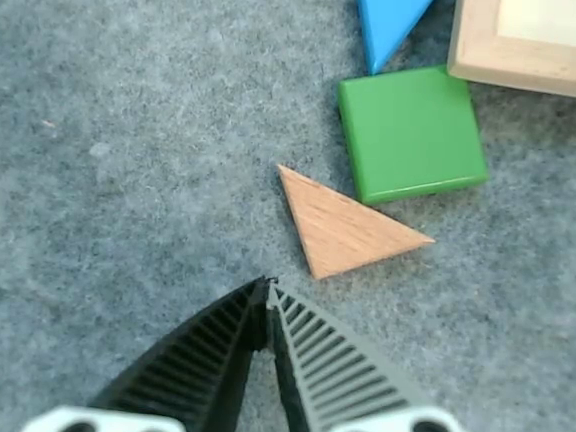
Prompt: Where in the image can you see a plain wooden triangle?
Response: [342, 228]

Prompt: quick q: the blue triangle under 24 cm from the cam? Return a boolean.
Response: True

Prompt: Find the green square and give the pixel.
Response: [413, 132]

